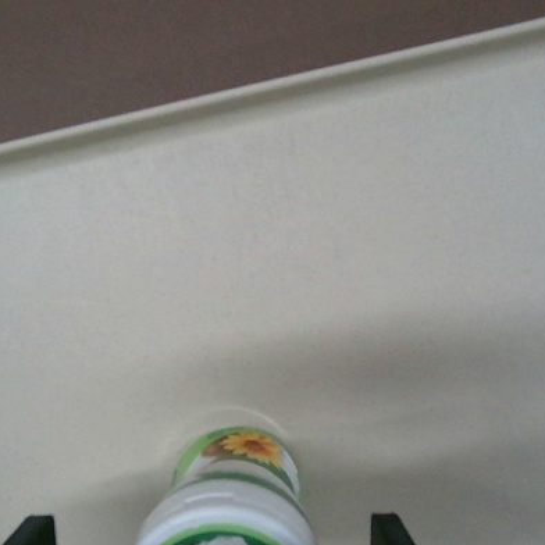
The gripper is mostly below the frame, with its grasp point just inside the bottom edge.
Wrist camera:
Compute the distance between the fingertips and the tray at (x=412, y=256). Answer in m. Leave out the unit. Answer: 0.124
